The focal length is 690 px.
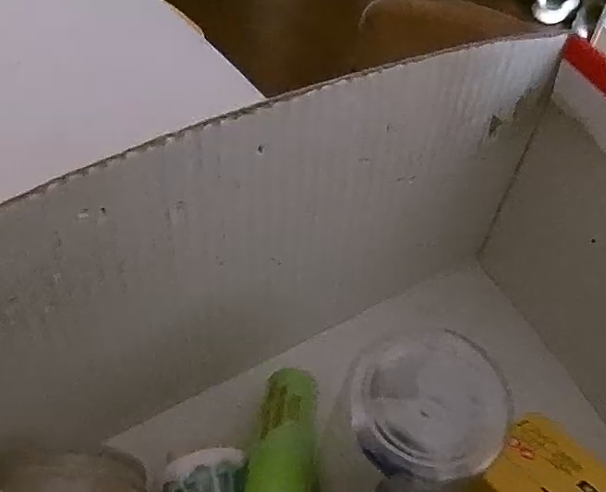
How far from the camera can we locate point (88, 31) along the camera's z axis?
0.353 m

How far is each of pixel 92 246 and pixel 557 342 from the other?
0.528 ft

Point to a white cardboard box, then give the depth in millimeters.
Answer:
[90, 286], 160 millimeters

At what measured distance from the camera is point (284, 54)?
5.267ft

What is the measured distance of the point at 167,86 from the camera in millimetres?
332

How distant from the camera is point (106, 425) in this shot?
20.4 cm

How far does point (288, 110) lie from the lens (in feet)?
0.526

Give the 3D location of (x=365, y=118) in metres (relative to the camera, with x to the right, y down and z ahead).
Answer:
(0.016, -0.033, 0.178)

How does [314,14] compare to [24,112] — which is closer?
[24,112]

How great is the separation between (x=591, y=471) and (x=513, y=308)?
86mm

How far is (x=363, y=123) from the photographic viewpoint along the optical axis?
17.9 cm

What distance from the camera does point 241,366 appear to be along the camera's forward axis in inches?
8.88

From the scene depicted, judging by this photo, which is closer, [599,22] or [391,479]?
[391,479]

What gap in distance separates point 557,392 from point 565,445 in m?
0.049

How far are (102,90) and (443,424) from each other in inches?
9.82

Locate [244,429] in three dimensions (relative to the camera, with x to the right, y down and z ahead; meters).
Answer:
(-0.019, 0.059, 0.215)

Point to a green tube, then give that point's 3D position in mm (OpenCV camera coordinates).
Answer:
(280,471), at (-4, 46, 136)

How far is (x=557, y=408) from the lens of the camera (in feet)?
0.732

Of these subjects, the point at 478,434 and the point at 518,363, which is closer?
the point at 478,434
